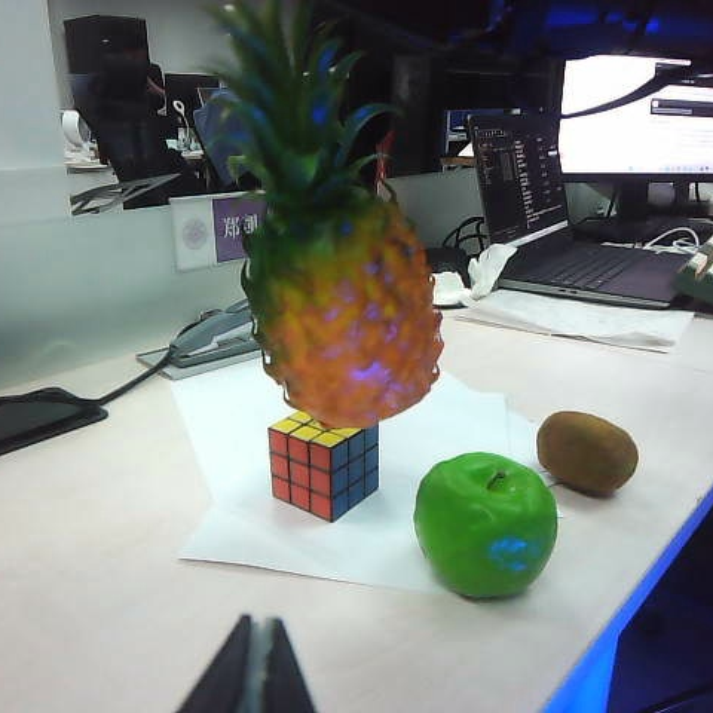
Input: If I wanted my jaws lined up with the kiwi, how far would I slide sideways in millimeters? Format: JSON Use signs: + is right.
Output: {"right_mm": 189}
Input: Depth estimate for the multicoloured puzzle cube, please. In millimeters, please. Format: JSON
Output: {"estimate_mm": 446}
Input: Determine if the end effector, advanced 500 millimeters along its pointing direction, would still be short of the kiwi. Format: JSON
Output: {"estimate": false}
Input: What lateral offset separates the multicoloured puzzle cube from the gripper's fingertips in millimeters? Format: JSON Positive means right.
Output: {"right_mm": 5}
